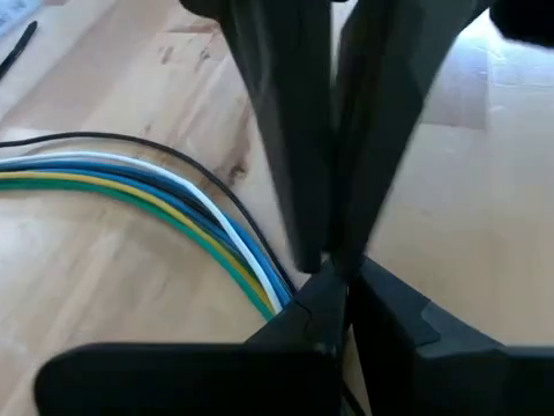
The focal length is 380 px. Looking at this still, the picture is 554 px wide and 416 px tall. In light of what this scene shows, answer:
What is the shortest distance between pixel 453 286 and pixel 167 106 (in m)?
0.152

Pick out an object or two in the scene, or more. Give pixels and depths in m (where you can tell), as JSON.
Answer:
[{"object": "desk", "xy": [534, 231], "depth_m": 0.121}, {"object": "cables", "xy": [142, 190]}]

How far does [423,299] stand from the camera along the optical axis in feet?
0.245

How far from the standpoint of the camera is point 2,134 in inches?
7.69

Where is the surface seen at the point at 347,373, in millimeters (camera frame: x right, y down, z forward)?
(20, 47, 105)

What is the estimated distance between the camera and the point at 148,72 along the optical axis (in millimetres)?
208

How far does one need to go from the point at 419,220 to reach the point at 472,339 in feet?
0.255

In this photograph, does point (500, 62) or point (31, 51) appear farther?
point (31, 51)

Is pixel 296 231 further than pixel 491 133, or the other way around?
pixel 491 133

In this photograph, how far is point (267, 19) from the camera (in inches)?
2.58

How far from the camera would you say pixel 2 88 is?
0.219m

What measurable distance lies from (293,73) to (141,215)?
0.105 metres

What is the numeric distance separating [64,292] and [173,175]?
0.058 meters

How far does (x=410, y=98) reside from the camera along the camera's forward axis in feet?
0.234

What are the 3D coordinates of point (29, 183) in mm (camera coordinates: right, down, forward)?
(-108, -11, 172)

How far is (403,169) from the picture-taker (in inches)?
5.73

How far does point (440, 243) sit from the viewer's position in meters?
0.125

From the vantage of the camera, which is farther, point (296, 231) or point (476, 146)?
point (476, 146)
